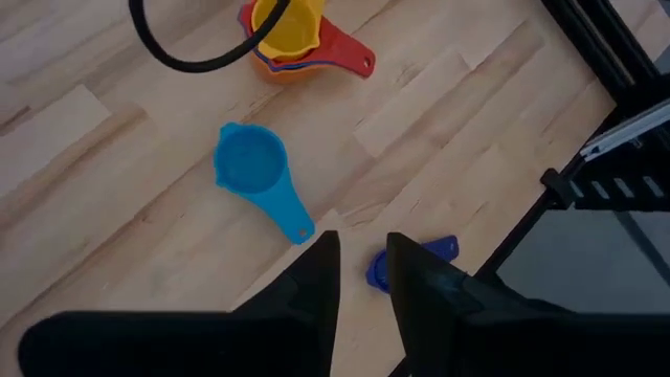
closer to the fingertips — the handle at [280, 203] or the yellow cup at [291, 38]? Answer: the handle
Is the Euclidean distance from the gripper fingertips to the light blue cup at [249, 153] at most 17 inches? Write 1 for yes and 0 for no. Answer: 1
